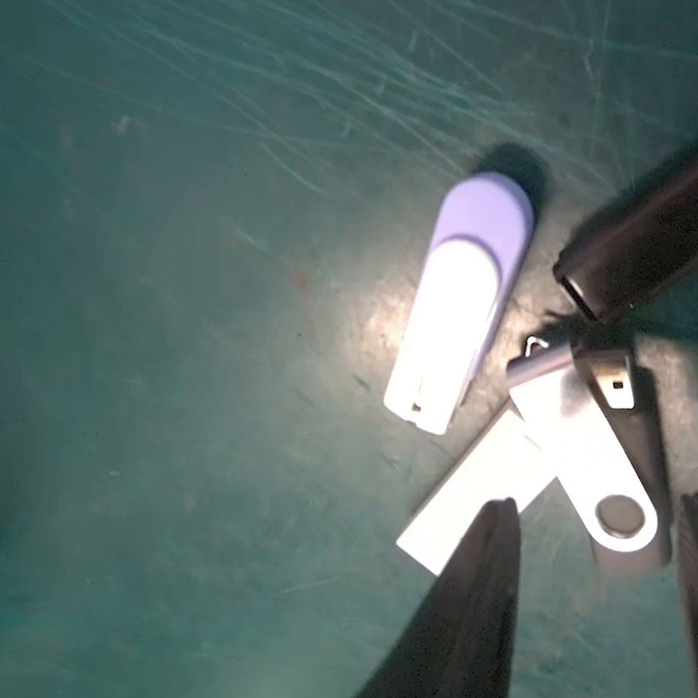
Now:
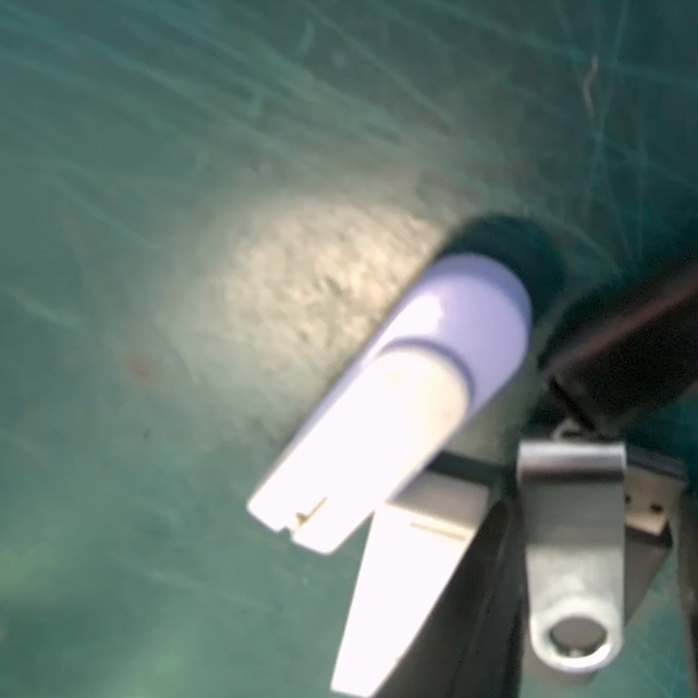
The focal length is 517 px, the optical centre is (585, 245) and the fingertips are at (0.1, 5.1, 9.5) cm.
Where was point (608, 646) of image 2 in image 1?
[647, 525]
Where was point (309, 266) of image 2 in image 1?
[410, 199]
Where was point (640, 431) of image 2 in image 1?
[644, 330]
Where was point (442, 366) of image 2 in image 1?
[477, 251]
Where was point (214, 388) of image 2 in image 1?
[345, 294]
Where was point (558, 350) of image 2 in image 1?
[568, 255]
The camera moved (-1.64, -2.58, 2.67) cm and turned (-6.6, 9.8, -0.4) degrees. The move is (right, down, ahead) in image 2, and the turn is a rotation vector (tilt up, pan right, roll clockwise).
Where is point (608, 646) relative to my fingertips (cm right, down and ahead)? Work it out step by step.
Match in image 1: (647, 525)
Lens distortion: small
With the camera's turn undone = (647, 525) rotated by (6.6, -9.8, 0.4) degrees = (556, 451)
Disparity in y = 451 - 646 = -195 px
Pixels from centre = 451 - 245 = 206 px
Depth = (focal length · move down - pixels from centre · move ahead) / disparity = (517 · (-2.58) - 206 · 2.67) / (-195) = (-1333.86 - 550.02) / (-195) = -1883.88 / (-195) = 9.7 cm
Right of the camera ≈ 0.4 cm
Down from the camera ≈ 7.0 cm
From the fingertips = (right, down, depth) - fingertips = (0.4, 7.0, 9.7) - (0.1, 5.1, 9.5) = (0.3, 1.9, 0.2) cm
Is that point where the fingertips would close? maybe
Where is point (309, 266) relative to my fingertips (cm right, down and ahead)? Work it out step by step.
Match in image 1: (410, 199)
Lens distortion: small
With the camera's turn undone = (410, 199) rotated by (6.6, -9.8, 0.4) degrees = (300, 130)
Disparity in y = 130 - 266 = -136 px
Pixels from centre = 130 - 245 = -115 px
Depth = (focal length · move down - pixels from centre · move ahead) / disparity = (517 · (-2.58) - (-115) · 2.67) / (-136) = (-1333.86 - (-307.05)) / (-136) = -1026.81 / (-136) = 7.6 cm
Right of the camera = (x - centre x) · depth / focal length = (309 - 585) · 7.6 / 517 = -4.1 cm
Down from the camera = (y - centre y) · depth / focal length = (266 - 245) · 7.6 / 517 = 0.3 cm
From the fingertips = (right, down, depth) - fingertips = (-4.1, 0.3, 7.6) - (0.1, 5.1, 9.5) = (-4.2, -4.8, -1.9) cm
Is that point where the fingertips would close? no
